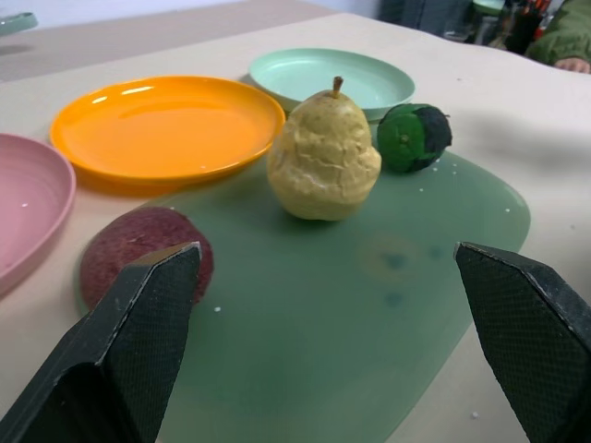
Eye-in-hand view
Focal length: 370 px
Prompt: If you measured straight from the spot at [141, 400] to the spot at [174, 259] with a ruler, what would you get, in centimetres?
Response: 3.0 cm

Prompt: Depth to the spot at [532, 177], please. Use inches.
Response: 12.7 in

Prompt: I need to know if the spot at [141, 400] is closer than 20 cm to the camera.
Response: Yes

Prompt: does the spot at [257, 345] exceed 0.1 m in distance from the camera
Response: Yes

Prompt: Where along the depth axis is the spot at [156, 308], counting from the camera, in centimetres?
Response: 7.3 cm

